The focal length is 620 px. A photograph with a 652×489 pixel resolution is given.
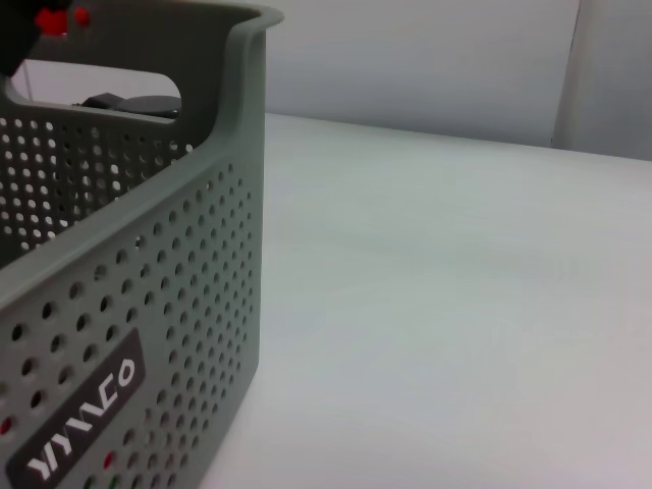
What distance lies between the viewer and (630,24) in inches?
27.96

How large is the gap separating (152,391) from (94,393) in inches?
1.35

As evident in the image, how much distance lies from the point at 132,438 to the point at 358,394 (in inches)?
6.39

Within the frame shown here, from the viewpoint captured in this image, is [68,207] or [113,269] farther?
[68,207]

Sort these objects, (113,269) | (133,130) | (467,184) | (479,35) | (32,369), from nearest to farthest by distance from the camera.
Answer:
(32,369) → (113,269) → (133,130) → (467,184) → (479,35)

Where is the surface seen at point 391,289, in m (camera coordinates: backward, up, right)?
(-0.442, -0.030, 0.052)

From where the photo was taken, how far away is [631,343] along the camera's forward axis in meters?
0.395

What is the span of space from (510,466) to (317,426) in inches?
3.78

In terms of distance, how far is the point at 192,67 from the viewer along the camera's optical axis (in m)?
0.314

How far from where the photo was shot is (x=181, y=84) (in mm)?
321

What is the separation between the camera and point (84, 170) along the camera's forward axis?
14.38 inches

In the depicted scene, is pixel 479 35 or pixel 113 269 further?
pixel 479 35

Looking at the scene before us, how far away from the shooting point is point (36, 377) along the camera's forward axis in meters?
0.154

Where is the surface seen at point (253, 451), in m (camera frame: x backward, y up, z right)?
(-0.303, -0.099, -0.032)

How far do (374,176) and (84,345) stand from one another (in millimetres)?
495

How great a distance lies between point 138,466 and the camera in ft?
0.692

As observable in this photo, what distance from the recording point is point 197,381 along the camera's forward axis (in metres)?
0.247

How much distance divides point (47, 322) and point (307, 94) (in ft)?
2.302

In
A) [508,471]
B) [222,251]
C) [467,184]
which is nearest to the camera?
[222,251]

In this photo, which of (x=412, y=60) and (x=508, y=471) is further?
(x=412, y=60)

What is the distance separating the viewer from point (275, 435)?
0.314m

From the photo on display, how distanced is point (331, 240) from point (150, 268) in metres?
0.318

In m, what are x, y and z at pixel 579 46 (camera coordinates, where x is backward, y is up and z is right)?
(-0.730, 0.236, 0.303)
